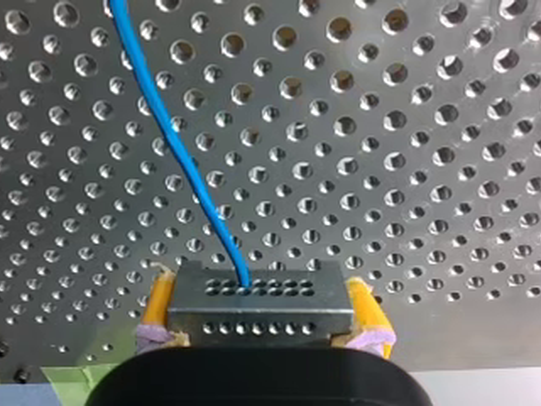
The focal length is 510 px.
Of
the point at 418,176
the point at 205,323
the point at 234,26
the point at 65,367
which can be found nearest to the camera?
the point at 205,323

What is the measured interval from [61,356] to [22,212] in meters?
0.123

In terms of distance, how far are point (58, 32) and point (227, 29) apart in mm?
66

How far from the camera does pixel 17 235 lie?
10.38 inches

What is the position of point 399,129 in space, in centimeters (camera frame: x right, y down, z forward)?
(5.4, -3.1, 21.5)

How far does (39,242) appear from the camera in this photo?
0.872 feet

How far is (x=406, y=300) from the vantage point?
0.279m

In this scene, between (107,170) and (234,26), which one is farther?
(107,170)

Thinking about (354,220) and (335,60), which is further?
(354,220)

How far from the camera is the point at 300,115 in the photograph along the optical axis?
8.37 inches

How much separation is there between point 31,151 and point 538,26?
213mm

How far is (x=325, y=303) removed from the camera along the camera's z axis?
0.113 meters

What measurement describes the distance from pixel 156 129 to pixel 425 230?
5.31 inches

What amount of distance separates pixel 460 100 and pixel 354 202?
0.064m

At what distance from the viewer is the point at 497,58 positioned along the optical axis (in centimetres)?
19.5

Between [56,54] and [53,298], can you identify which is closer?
[56,54]

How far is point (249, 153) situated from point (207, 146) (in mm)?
19

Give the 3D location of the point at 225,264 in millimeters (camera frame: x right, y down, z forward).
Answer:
(-24, 33, 269)

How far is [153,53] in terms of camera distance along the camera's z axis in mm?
199

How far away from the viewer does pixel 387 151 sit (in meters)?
0.221

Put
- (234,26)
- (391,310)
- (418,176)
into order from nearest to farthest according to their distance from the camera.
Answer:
1. (234,26)
2. (418,176)
3. (391,310)

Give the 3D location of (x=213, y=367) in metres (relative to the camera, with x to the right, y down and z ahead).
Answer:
(-0.009, 0.026, 0.079)

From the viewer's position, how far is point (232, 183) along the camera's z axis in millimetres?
236
